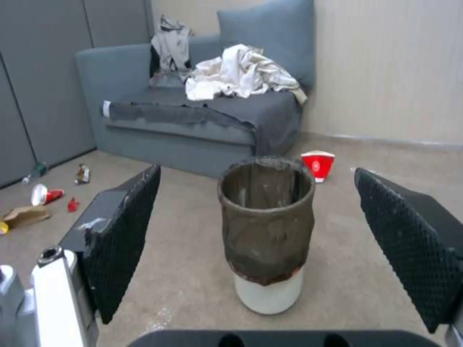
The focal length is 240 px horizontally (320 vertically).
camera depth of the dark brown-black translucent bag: 50.6 cm
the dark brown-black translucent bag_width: 22.0 cm
